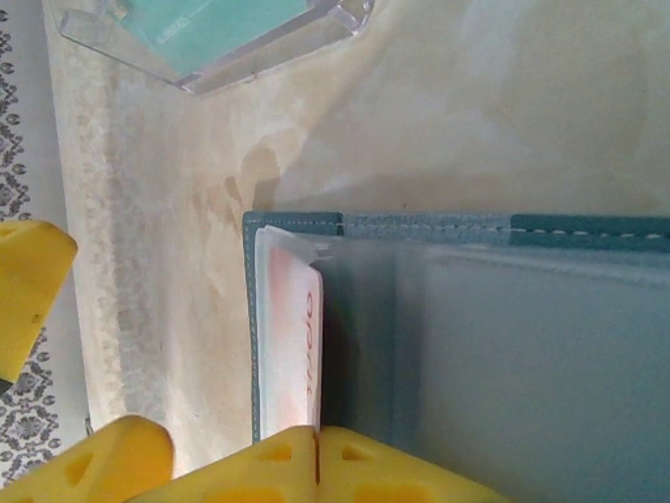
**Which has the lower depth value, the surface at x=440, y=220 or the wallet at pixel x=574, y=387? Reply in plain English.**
Between the surface at x=440, y=220 and the wallet at pixel x=574, y=387, the one that comes first in depth is the wallet at pixel x=574, y=387.

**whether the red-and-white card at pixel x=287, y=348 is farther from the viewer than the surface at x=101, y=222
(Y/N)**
N

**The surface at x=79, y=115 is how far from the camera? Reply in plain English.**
From where the picture was taken, the surface at x=79, y=115 is about 42.7 centimeters away.

